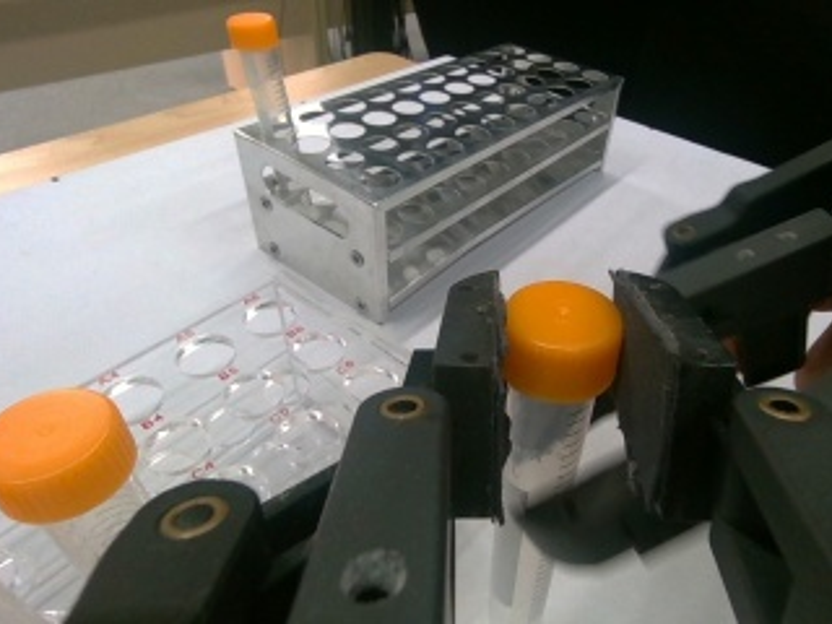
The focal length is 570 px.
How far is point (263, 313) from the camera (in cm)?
19.4
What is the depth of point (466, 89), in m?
0.354
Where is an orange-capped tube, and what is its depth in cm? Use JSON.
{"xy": [562, 318], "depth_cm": 9.3}
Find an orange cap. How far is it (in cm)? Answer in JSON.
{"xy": [53, 453], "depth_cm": 9.1}
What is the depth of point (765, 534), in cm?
6.9
